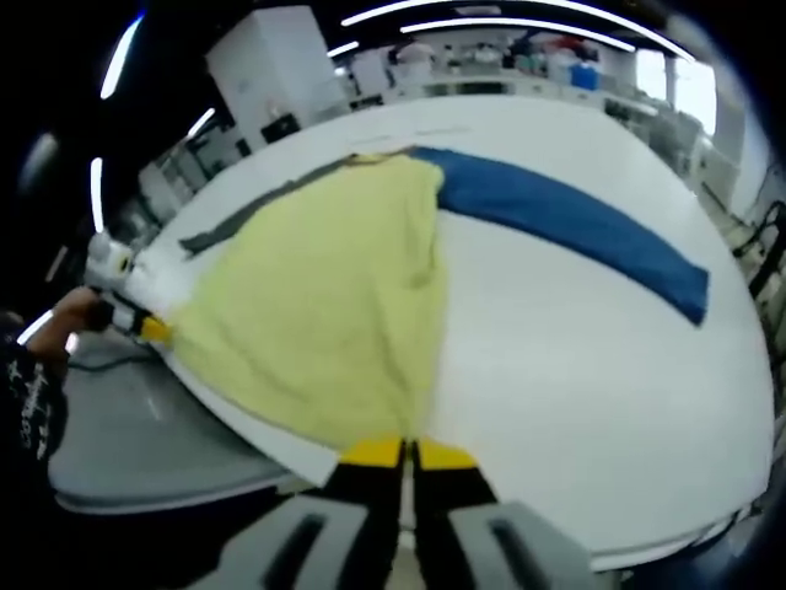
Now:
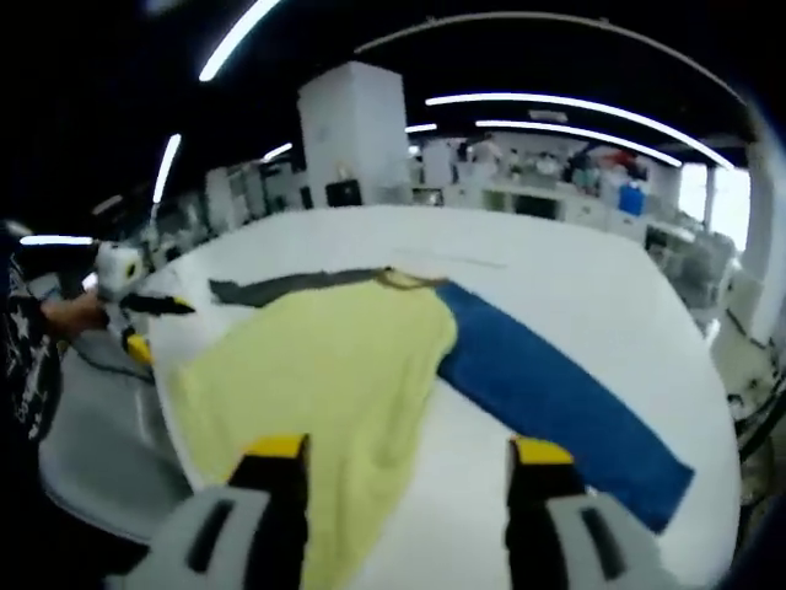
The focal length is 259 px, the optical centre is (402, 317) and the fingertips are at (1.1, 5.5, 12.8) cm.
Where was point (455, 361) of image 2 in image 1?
[450, 194]
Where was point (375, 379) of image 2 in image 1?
[377, 229]
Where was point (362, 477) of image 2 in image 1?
[400, 308]
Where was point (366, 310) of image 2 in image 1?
[345, 189]
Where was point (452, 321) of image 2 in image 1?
[435, 168]
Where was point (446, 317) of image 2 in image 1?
[428, 168]
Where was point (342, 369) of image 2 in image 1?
[340, 235]
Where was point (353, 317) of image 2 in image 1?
[334, 197]
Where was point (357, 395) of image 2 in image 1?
[365, 246]
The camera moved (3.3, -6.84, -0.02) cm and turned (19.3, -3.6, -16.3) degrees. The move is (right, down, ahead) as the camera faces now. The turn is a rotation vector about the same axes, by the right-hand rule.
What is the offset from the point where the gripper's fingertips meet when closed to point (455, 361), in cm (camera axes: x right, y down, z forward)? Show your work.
In image 1: (450, 194)
Lens distortion: too large to triangulate
Estimated depth ~ 27.2 cm
Right of the camera ~ 5.7 cm
Down from the camera ~ 4.7 cm
Offset = (right, down, depth) - fingertips = (5.7, 4.7, 27.2) - (1.1, 5.5, 12.8) = (4.6, -0.8, 14.4) cm
Between the fingers? no
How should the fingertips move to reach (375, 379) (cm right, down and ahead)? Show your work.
In image 1: (377, 229)
Lens distortion: too large to triangulate
Estimated depth ~ 26.0 cm
Right of the camera = (x - centre x) * depth / focal length = (375 - 402) * 26.0 / 259 = -2.7 cm
Down from the camera = (y - centre y) * depth / focal length = (379 - 317) * 26.0 / 259 = 6.2 cm
Offset = (right, down, depth) - fingertips = (-2.7, 6.2, 26.0) - (1.1, 5.5, 12.8) = (-3.8, 0.7, 13.2) cm
Between the fingers? no
